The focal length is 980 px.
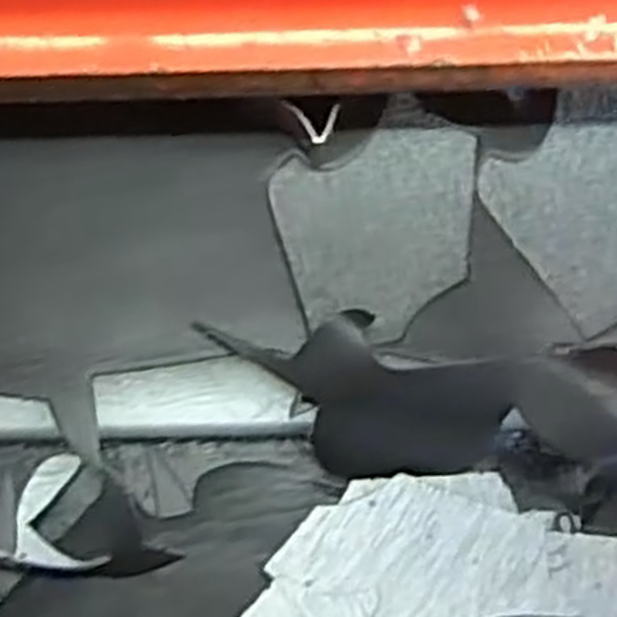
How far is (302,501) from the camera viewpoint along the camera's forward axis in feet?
1.595

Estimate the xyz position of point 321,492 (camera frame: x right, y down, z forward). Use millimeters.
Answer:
(6, 93, 488)

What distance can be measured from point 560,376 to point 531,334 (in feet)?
0.083

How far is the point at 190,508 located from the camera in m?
0.487

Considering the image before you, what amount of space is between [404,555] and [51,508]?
0.178 metres

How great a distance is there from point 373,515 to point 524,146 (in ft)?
0.666

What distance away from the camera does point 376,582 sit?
462mm

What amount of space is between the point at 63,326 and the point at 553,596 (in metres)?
0.282

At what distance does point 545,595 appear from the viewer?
1.528 ft

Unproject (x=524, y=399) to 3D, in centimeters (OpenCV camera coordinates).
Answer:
(10.5, 4.5, 48.0)

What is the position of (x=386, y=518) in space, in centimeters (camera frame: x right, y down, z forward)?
(3.9, 10.4, 47.8)

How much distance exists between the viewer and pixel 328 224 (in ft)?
1.644

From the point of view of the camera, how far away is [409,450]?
1.585 feet

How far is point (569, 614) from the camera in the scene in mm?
463

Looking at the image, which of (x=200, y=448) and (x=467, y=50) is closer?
(x=467, y=50)

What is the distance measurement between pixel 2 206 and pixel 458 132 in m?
0.236

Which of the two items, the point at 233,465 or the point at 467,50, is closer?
the point at 467,50

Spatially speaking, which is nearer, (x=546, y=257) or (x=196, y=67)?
(x=196, y=67)

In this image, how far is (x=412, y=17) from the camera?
46.4 centimetres

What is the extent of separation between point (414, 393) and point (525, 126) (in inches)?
6.07

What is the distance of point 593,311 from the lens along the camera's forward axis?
1.625 feet
